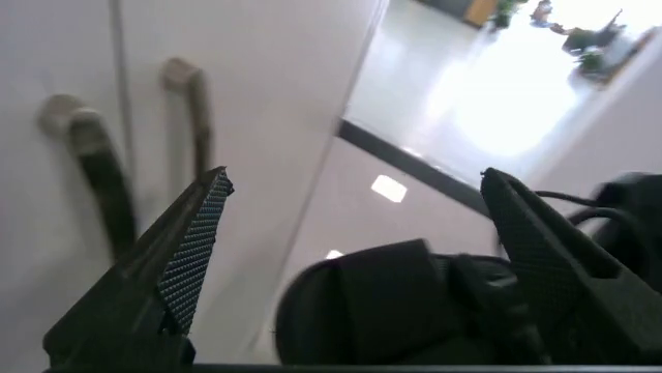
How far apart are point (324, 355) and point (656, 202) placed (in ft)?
0.74

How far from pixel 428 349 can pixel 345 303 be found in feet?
0.21

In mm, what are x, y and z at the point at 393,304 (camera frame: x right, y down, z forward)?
(46, 81, 243)

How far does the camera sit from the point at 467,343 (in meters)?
0.23

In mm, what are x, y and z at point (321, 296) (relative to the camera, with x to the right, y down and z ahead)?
(-7, 81, 262)

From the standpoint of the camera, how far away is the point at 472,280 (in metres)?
0.25

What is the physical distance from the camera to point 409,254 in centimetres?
26.1

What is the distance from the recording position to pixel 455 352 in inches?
8.79

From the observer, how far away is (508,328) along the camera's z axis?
0.733 feet

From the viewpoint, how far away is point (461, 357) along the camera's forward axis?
221 mm

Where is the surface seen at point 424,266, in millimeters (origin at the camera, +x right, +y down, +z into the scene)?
(71, 56, 255)

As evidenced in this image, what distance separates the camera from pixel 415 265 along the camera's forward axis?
0.841ft

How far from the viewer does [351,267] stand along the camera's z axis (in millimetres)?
262

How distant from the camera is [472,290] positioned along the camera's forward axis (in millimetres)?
248
